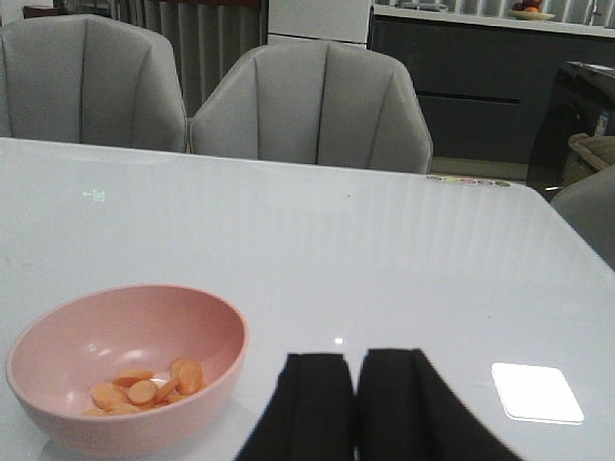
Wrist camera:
The gap between the jaw tips and the bowl at pixel (109, 331) is about 29.3 cm.
